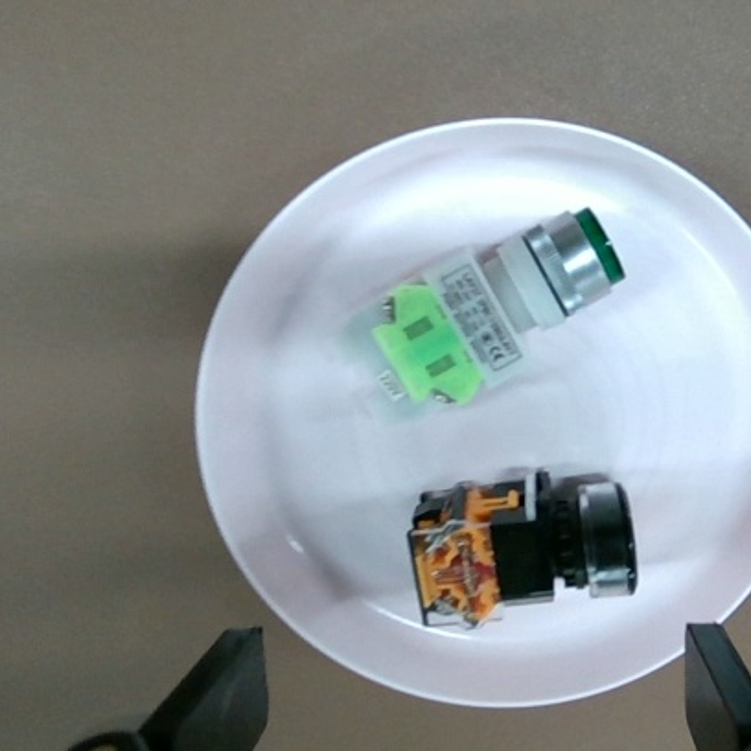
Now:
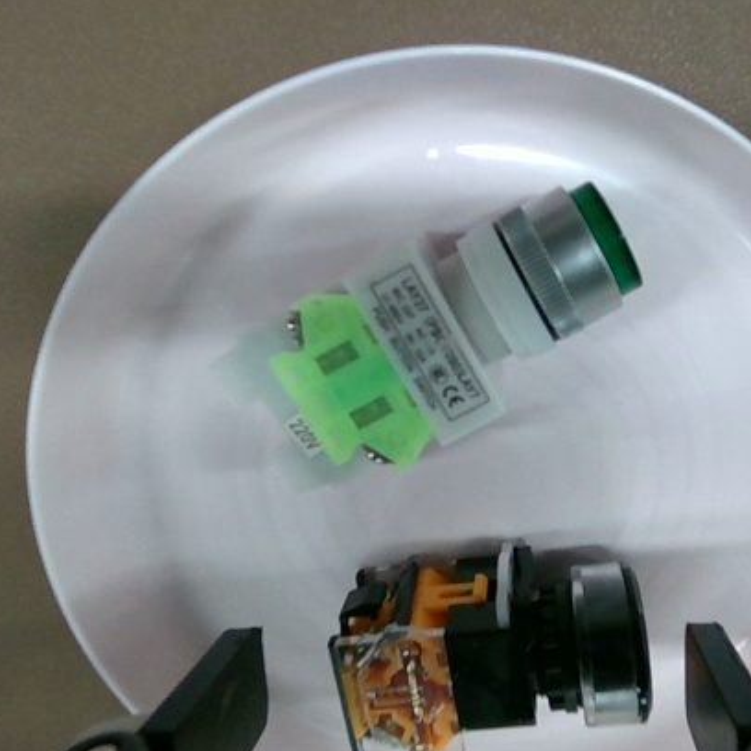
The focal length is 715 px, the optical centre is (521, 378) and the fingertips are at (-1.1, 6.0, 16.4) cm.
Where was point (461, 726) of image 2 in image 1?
[500, 596]
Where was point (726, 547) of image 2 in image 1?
[693, 475]
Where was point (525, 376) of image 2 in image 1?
[543, 345]
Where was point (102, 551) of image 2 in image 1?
[242, 479]
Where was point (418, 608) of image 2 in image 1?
[469, 512]
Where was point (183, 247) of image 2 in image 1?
[304, 256]
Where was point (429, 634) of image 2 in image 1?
[479, 526]
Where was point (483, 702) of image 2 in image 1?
[517, 576]
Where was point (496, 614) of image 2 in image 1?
[526, 513]
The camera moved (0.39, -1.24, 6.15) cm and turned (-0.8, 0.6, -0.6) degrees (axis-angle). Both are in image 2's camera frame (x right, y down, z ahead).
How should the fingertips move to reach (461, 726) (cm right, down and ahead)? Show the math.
Match in image 1: (500, 596)
Lens distortion: small
Without the rotation = (500, 596) rotated by (0.8, -0.6, 0.6) degrees = (490, 585)
Shift in y = 585 − 726 = -141 px
Pixels from centre = 585 − 378 = 207 px
Depth = (focal length × move down − pixels from centre × move ahead) / shift = (715 × (-1.24) − 207 × 6.15) / (-141) = (-886.6 − 1273.05) / (-141) = -2159.65 / (-141) = 15.3 cm
Right of the camera = (x − centre x) × depth / focal length = (461 − 521) × 15.3 / 715 = -1.3 cm
Down from the camera = (y − centre y) × depth / focal length = (726 − 378) × 15.3 / 715 = 7.4 cm
Offset = (right, down, depth) − fingertips = (-1.3, 7.4, 15.3) − (-1.1, 6.0, 16.4) = (-0.2, 1.4, -1.1) cm
Would closing now pinch that exact spot? maybe
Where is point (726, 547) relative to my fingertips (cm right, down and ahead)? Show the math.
Match in image 1: (693, 475)
Lens distortion: small
Without the rotation = (693, 475) rotated by (0.8, -0.6, 0.6) degrees = (684, 466)
Shift in y = 466 − 547 = -81 px
Pixels from centre = 466 − 378 = 88 px
Depth = (focal length × move down − pixels from centre × move ahead) / shift = (715 × (-1.24) − 88 × 6.15) / (-81) = (-886.6 − 541.2) / (-81) = -1427.8 / (-81) = 17.6 cm
Right of the camera = (x − centre x) × depth / focal length = (726 − 521) × 17.6 / 715 = 5.0 cm
Down from the camera = (y − centre y) × depth / focal length = (547 − 378) × 17.6 / 715 = 4.2 cm
Offset = (right, down, depth) − fingertips = (5.0, 4.2, 17.6) − (-1.1, 6.0, 16.4) = (6.1, -1.8, 1.2) cm
Would closing now pinch that exact spot? no
